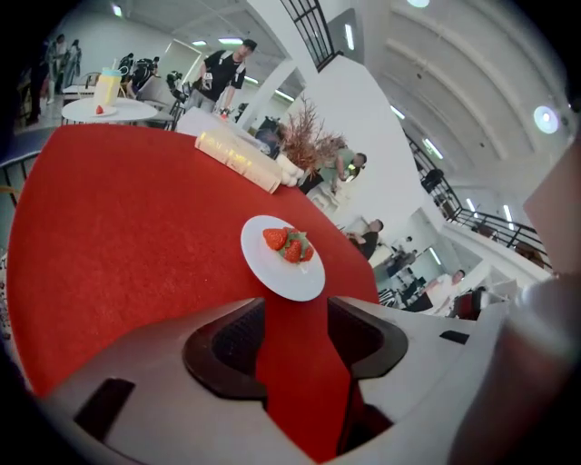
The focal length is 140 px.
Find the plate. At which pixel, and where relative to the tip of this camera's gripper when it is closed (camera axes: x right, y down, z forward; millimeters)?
(288, 274), offset (-16, 7, 73)

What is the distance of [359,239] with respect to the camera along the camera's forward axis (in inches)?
83.78

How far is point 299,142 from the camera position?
372 millimetres

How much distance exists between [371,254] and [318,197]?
5.131 ft

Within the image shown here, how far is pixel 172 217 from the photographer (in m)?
0.121

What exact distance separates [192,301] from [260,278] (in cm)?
7.0

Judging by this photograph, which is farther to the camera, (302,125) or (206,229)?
(302,125)

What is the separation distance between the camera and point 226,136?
0.927ft

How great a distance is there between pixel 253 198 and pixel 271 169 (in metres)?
0.121

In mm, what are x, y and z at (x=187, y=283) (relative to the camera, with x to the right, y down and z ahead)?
(-90, 45, 95)

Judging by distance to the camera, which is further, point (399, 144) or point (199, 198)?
point (399, 144)

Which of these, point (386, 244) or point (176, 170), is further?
point (386, 244)

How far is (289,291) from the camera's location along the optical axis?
0.160m

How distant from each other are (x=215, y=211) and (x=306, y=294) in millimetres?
169

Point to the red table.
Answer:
(109,228)

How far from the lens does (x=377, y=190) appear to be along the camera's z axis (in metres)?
2.543

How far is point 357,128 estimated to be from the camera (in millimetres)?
2307

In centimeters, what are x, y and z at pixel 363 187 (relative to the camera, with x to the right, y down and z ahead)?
(144.6, -90.8, 261.0)

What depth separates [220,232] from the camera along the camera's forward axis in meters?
0.159
